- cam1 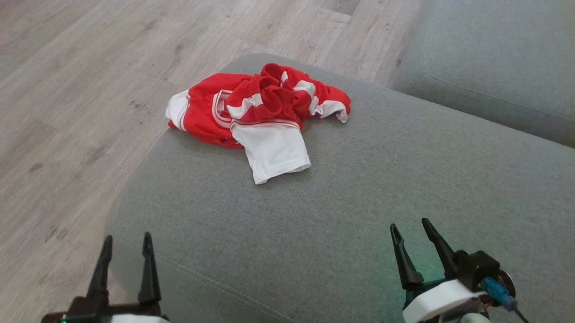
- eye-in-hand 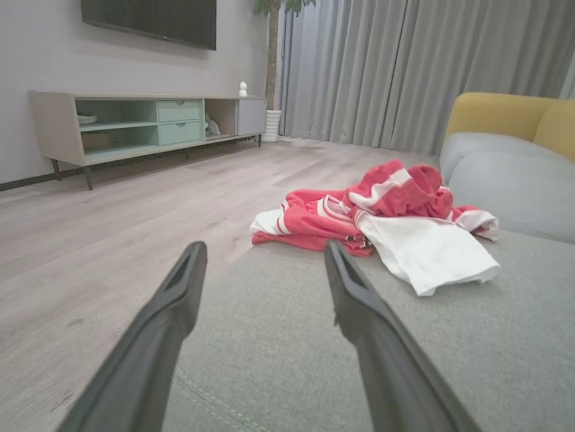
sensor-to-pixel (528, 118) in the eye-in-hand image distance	2.4 meters
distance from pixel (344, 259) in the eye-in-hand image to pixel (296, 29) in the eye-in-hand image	4.4 meters
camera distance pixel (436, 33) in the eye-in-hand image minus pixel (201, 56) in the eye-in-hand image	0.6 meters
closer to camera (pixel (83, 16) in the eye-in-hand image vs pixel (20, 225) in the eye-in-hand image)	pixel (20, 225) in the eye-in-hand image
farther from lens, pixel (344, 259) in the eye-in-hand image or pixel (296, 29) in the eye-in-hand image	pixel (296, 29) in the eye-in-hand image
